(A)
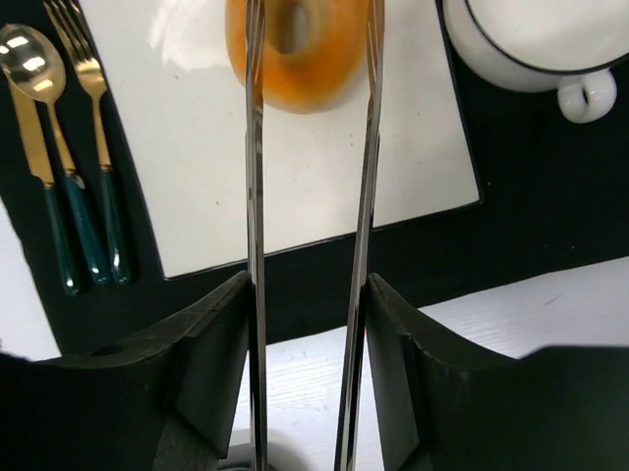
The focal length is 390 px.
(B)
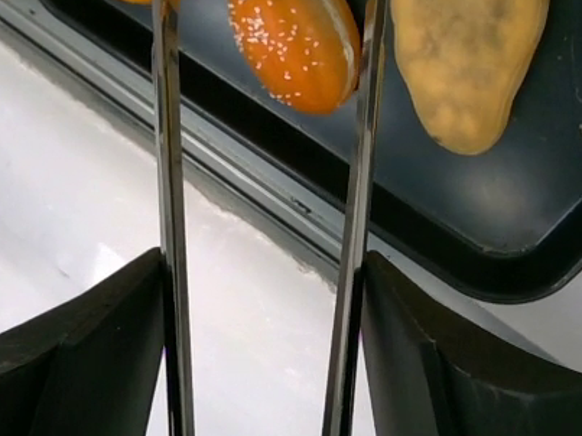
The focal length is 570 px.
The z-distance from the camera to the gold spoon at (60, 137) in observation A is 273 mm.
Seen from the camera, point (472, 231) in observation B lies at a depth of 306 mm.
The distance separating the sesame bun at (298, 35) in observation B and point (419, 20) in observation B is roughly 52 mm.
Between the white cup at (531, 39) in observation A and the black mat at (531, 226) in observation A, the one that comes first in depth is the white cup.
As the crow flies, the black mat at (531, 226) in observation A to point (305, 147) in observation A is 151 mm.
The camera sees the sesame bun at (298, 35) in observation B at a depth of 246 mm.
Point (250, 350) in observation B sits 398 mm from the camera.
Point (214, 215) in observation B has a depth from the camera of 355 mm.
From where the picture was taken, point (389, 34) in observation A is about 230 mm away.
